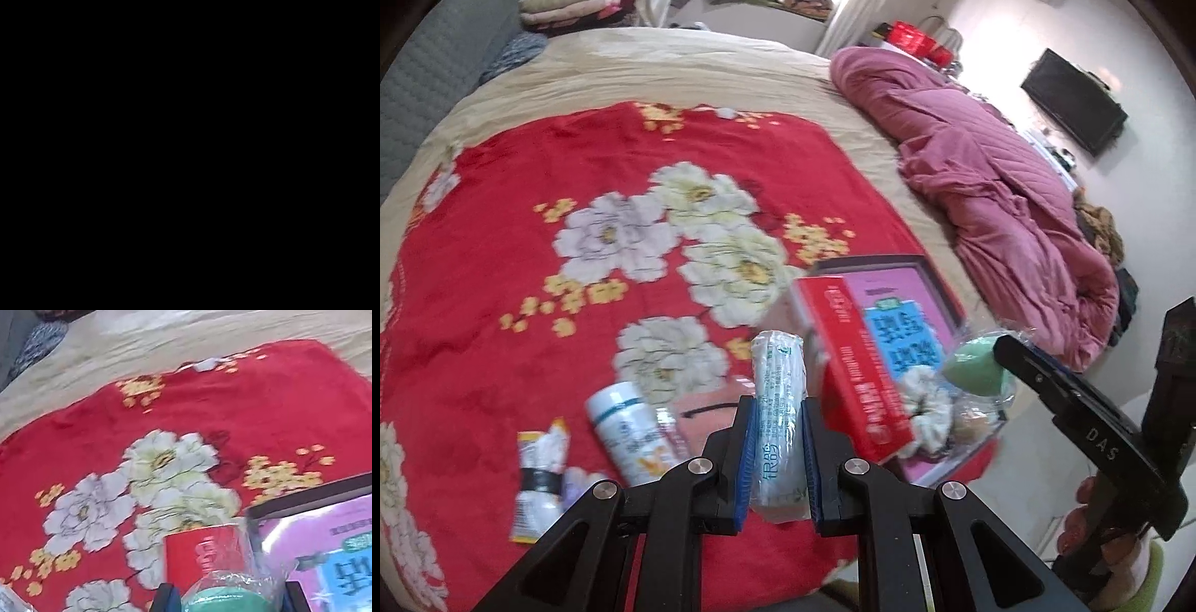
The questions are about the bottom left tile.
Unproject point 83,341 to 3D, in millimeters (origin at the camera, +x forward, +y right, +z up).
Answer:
(1262, -408, 469)

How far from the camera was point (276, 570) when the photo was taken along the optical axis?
324 mm

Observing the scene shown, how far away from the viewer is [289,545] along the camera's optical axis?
0.338 m

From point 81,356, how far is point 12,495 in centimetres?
67.5

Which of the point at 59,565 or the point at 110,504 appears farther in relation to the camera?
the point at 110,504

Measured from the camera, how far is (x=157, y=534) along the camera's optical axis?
406 mm

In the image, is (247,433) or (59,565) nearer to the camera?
(59,565)

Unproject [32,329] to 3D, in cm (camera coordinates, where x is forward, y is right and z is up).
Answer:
(158.1, -80.0, 69.0)

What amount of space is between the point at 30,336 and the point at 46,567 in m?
1.468

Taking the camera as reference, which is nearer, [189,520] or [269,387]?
[189,520]

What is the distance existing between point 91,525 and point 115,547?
69 mm

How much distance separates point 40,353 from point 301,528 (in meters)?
1.324

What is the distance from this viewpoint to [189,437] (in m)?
0.539

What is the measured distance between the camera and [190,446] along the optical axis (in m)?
0.523

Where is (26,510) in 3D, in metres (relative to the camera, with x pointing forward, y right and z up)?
(0.542, -0.274, -0.077)

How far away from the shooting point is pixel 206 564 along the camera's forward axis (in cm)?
26.2

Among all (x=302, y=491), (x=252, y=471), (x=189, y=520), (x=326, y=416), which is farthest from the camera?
(x=326, y=416)

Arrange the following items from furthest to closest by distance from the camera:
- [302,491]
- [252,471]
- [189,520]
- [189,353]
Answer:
[189,353] > [252,471] > [189,520] > [302,491]

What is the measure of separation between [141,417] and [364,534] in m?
0.437

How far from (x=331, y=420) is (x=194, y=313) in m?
0.806

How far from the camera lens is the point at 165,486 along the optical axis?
477mm

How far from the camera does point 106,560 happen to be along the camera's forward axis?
40.1 centimetres

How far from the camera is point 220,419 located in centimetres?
55.5
